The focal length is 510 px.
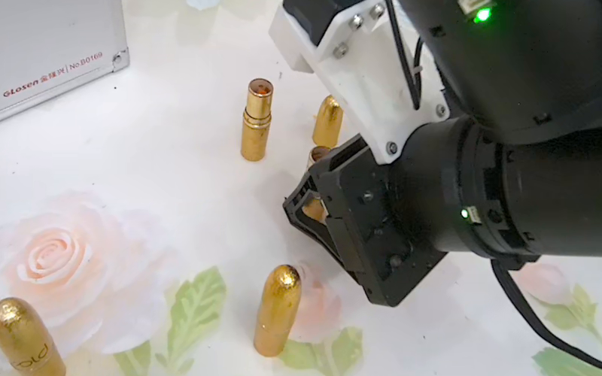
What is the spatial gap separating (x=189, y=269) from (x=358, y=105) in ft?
0.489

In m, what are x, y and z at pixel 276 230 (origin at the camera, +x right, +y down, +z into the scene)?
(-0.017, 0.026, 0.338)

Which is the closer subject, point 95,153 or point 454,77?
point 454,77

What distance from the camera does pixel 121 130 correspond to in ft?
1.211

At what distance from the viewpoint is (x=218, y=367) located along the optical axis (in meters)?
0.280

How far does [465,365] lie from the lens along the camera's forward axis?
0.304 m

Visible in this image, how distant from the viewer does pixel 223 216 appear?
0.338 meters

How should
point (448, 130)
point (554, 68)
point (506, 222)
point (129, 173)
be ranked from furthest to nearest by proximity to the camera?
point (129, 173)
point (448, 130)
point (506, 222)
point (554, 68)

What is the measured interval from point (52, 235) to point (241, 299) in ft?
0.406

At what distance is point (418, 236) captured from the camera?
238mm

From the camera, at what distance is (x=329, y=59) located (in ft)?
0.771

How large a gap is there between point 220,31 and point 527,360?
0.343 meters

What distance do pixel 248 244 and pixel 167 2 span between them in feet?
0.846

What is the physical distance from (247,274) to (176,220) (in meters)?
0.059

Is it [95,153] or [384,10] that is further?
[95,153]

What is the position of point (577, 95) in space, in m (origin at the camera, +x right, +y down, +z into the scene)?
(0.076, -0.024, 0.142)

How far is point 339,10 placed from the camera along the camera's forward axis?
0.225 m

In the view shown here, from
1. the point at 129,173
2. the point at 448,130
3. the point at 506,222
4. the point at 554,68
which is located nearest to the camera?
the point at 554,68

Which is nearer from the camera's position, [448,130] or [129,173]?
[448,130]

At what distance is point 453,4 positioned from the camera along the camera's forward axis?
13.6 cm

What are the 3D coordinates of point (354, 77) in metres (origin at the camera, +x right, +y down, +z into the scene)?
(0.024, -0.048, 0.233)

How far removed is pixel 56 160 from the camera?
34.4 cm

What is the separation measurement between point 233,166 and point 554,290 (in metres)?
0.231
